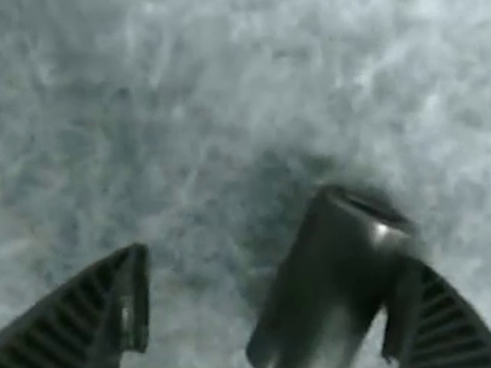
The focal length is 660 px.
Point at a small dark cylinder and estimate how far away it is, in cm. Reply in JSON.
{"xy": [328, 289], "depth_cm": 10.8}
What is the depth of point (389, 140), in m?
0.116
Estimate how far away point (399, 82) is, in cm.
11.4
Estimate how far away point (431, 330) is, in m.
0.098
